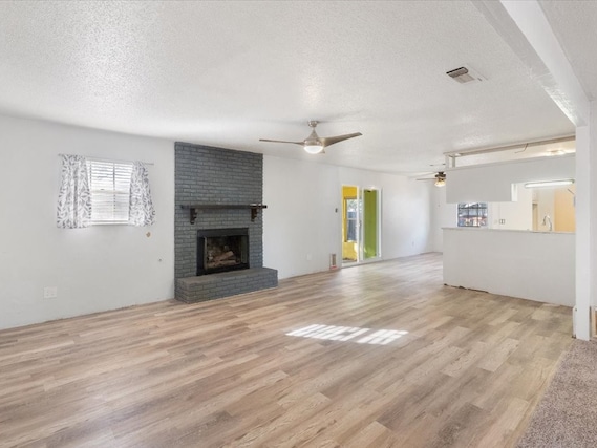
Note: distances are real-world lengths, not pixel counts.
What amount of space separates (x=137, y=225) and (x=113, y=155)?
1044mm

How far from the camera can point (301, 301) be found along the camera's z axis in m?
4.99

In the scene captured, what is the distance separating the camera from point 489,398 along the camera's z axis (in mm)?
2379

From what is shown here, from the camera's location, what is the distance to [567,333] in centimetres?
369

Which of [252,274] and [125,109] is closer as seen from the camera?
[125,109]

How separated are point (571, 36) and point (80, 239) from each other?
17.9 feet

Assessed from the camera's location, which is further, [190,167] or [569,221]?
[569,221]

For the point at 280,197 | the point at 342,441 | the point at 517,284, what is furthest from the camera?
the point at 280,197

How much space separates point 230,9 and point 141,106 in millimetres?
2098

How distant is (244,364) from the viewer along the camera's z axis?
2.89 meters

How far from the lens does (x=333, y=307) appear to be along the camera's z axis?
4676 mm

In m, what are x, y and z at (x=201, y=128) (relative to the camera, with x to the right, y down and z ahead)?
(-1.33, -1.31, 4.41)

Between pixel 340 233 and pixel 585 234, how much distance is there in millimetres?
4976

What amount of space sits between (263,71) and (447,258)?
5058 millimetres

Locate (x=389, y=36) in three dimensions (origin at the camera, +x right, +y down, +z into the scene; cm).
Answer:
(60, -124, 215)

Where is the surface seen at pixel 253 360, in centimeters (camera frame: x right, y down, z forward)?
(-42, 126, 297)

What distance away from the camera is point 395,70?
2.66m

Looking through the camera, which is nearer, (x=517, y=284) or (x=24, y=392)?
(x=24, y=392)

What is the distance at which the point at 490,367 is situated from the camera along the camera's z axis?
285 centimetres

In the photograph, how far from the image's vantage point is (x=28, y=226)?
3.95 m

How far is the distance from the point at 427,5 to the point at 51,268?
487cm

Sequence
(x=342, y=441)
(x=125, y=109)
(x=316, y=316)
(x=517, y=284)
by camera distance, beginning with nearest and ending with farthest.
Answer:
1. (x=342, y=441)
2. (x=125, y=109)
3. (x=316, y=316)
4. (x=517, y=284)

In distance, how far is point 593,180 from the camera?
3.47m
